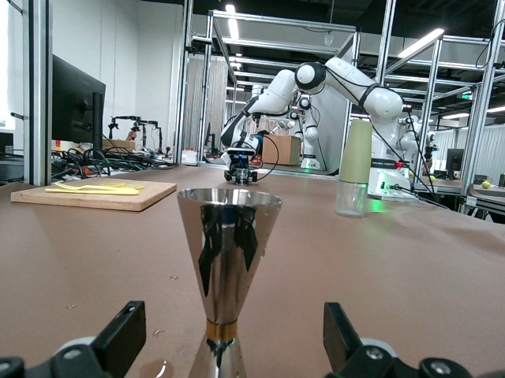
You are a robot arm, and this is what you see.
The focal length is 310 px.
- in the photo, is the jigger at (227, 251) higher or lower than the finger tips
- higher
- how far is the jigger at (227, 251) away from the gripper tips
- 58 mm
